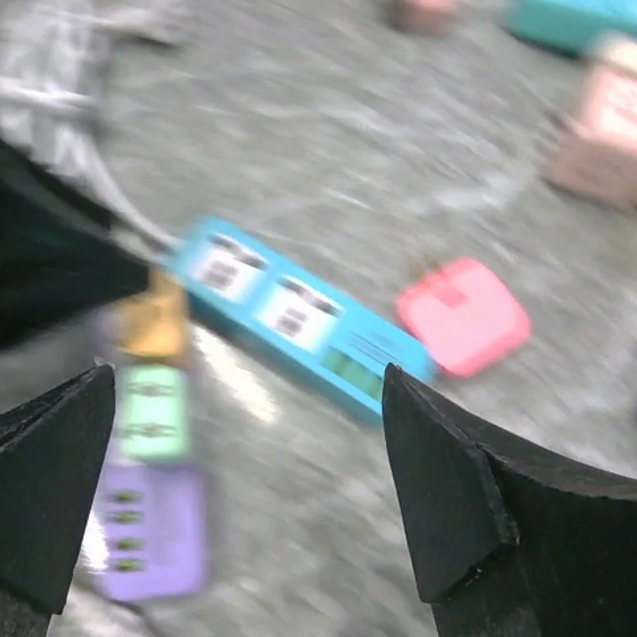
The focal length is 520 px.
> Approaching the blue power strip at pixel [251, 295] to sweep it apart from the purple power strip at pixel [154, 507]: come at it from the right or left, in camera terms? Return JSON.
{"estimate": "left"}
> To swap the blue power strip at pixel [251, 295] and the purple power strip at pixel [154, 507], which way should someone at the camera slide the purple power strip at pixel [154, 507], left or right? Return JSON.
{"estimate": "right"}
